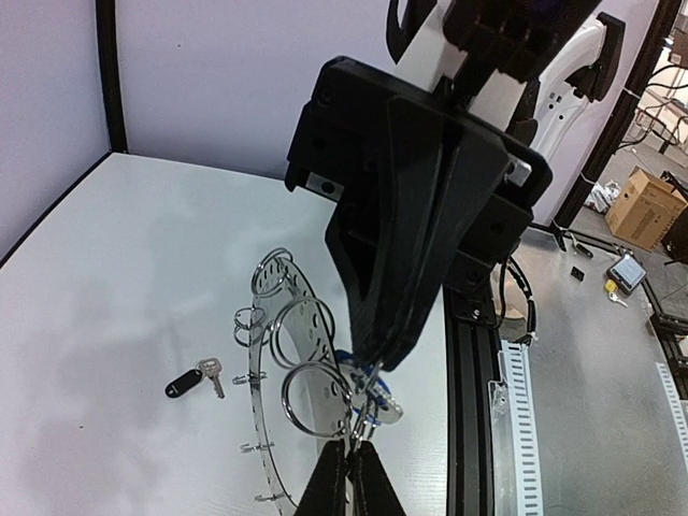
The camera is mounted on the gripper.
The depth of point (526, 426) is 0.40 m.
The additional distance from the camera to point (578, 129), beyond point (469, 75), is 0.46 m.
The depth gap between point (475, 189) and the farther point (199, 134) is 0.60 m.
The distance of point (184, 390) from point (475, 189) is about 0.38 m.
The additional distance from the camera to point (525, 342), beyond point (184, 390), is 0.13 m.
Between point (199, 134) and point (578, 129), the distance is 0.76 m.
